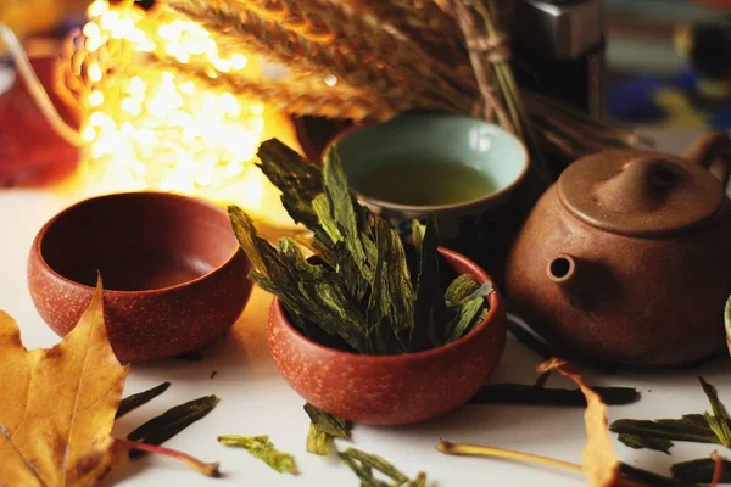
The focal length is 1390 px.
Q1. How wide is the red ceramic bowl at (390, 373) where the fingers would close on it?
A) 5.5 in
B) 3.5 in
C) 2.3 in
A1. C

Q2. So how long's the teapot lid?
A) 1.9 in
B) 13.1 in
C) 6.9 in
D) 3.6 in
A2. A

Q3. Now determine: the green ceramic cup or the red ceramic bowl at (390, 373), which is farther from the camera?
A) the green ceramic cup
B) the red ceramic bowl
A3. A

